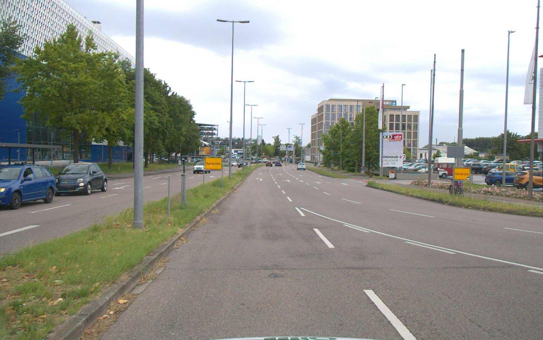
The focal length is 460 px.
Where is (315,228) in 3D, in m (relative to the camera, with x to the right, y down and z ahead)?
(1.03, 1.52, 11.87)

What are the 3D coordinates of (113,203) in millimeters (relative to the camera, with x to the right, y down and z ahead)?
(-6180, 1319, 17366)

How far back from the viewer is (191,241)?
9.35 m

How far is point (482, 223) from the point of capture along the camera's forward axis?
14362 mm

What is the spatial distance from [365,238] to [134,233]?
5076 mm

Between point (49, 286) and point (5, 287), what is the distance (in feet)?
1.57

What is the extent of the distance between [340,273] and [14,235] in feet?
23.3

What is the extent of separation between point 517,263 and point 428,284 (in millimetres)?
2511

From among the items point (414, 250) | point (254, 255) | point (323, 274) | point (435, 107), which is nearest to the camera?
point (323, 274)

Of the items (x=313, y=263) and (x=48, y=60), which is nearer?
(x=313, y=263)

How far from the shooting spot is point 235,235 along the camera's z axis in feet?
33.7

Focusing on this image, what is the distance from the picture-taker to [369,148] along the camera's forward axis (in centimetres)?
6629

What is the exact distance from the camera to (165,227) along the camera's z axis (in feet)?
30.6

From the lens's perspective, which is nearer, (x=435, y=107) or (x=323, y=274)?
(x=323, y=274)

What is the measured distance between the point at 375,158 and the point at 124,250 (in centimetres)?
6338

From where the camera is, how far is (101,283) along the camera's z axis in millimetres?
5361

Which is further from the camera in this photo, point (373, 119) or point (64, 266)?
point (373, 119)

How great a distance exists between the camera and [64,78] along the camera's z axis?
136 feet

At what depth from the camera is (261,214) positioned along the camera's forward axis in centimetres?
1489

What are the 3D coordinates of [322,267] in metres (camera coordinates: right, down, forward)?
(0.75, 1.53, 7.30)

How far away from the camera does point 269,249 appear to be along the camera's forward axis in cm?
865

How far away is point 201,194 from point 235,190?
23.4ft

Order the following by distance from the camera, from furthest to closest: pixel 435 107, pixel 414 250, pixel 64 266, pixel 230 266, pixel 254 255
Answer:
1. pixel 435 107
2. pixel 414 250
3. pixel 254 255
4. pixel 230 266
5. pixel 64 266
